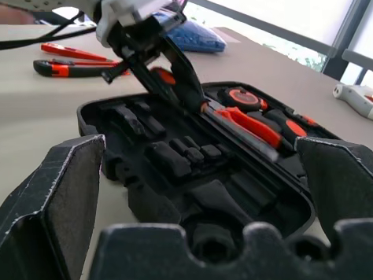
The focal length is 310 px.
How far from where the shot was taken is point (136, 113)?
36.4cm

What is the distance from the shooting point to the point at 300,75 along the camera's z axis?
0.69 metres

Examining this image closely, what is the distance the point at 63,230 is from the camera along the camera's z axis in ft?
0.21

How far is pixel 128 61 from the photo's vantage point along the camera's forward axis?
31.5 centimetres

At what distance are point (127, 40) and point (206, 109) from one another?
0.13 metres

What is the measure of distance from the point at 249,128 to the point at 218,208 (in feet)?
0.51

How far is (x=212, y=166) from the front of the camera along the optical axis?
0.31 m

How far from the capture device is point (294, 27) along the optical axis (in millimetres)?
932

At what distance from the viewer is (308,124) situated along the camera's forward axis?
1.356 feet

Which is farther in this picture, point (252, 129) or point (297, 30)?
point (297, 30)

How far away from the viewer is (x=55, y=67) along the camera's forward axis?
43.4 centimetres

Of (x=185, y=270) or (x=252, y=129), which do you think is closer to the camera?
(x=185, y=270)

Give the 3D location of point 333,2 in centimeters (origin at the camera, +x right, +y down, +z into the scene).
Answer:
(40.5, -37.9, 85.0)

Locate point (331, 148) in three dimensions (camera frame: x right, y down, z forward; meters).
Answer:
(0.039, 0.002, 0.083)

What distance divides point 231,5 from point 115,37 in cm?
86.1

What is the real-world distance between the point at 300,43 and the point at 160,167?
794 millimetres

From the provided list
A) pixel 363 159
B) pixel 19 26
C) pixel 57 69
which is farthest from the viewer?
pixel 19 26

